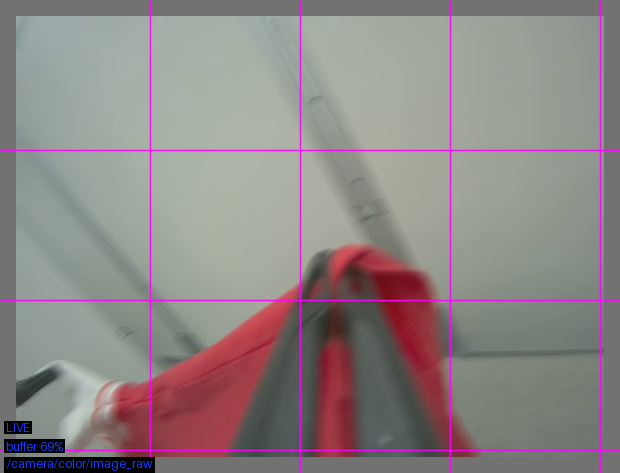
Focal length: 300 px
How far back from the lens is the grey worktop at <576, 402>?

about 10.0 inches

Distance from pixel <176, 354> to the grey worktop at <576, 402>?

about 57.4 inches

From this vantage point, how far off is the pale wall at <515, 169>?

about 17.4 inches

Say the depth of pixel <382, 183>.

about 22.0 inches

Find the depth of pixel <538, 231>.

about 18.4 inches

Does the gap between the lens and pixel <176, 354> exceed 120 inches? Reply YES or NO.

NO

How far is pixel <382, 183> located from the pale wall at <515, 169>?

about 8.4 inches

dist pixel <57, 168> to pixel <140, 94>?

about 23.9 inches

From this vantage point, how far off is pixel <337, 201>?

about 24.7 inches

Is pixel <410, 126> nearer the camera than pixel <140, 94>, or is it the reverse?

pixel <410, 126>

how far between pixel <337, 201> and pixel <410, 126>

about 8.2 inches

